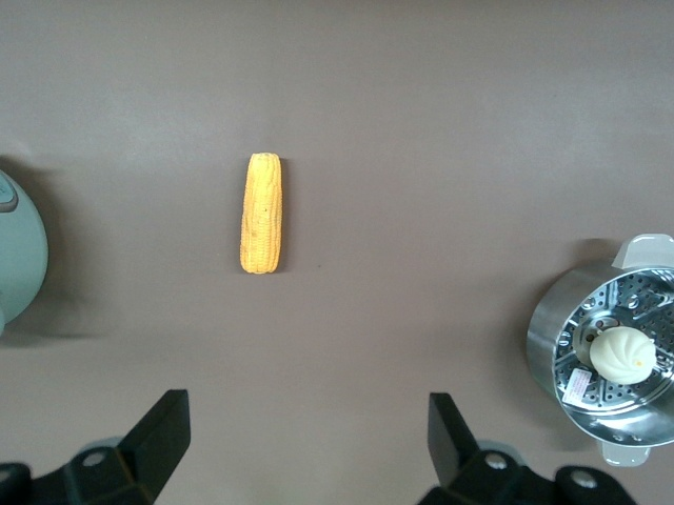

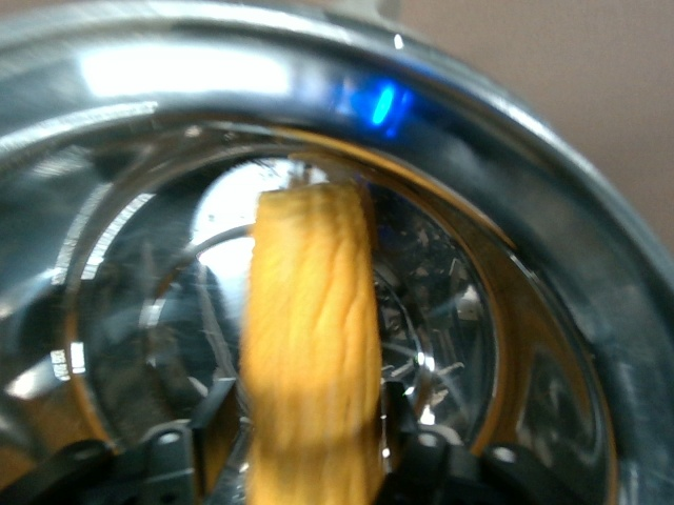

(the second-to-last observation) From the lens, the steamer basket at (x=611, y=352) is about 0.543 metres away.
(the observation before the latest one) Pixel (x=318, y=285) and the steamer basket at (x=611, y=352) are 0.406 metres apart.
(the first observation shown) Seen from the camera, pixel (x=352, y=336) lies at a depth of 0.584 metres.
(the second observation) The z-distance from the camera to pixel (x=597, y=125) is 0.193 metres.
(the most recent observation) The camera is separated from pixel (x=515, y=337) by 0.179 metres.
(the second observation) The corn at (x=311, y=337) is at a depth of 0.141 metres.
